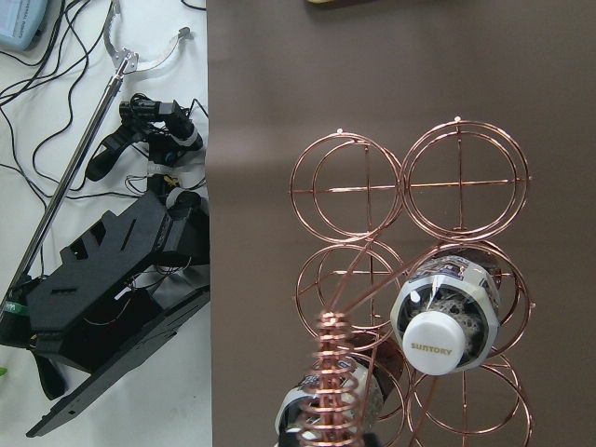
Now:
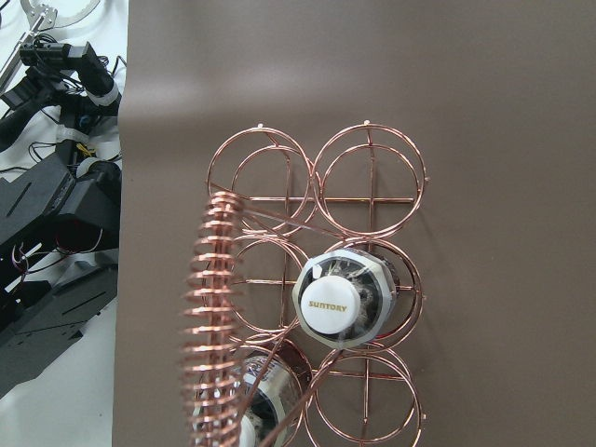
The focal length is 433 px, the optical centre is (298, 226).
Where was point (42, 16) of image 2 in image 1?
[125, 60]
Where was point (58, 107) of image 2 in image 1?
[146, 143]
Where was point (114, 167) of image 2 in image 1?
[195, 196]
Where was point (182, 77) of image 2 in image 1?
[256, 132]
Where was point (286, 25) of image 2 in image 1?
[345, 87]
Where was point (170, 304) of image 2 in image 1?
[253, 321]
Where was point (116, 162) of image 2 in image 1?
[197, 190]
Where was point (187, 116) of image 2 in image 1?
[262, 166]
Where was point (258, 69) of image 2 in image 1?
[321, 126]
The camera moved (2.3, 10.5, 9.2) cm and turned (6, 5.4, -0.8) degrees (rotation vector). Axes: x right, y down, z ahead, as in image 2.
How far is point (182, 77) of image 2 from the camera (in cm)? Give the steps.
In image 1: (256, 132)
Lens distortion: small
Corrected for the turn = (256, 132) rotated by (-6, -5.4, 0.8) degrees = (216, 177)
Shift in y = 177 − 77 = 100 px
Pixels from centre = 177 − 226 = -49 px
Depth = (focal length × move down − pixels from centre × move ahead) ÷ shift = (433 × 10.5 − (-49) × 9.2) ÷ 100 = (4546.5 − (-450.8)) ÷ 100 = 4997.3 ÷ 100 = 50.0 cm
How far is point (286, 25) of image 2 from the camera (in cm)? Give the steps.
In image 1: (345, 87)
Lens distortion: small
Corrected for the turn = (345, 87) rotated by (-6, -5.4, 0.8) degrees = (305, 137)
Shift in y = 137 − 25 = 112 px
Pixels from centre = 137 − 226 = -89 px
Depth = (focal length × move down − pixels from centre × move ahead) ÷ shift = (433 × 10.5 − (-89) × 9.2) ÷ 112 = (4546.5 − (-818.8)) ÷ 112 = 5365.3 ÷ 112 = 47.9 cm
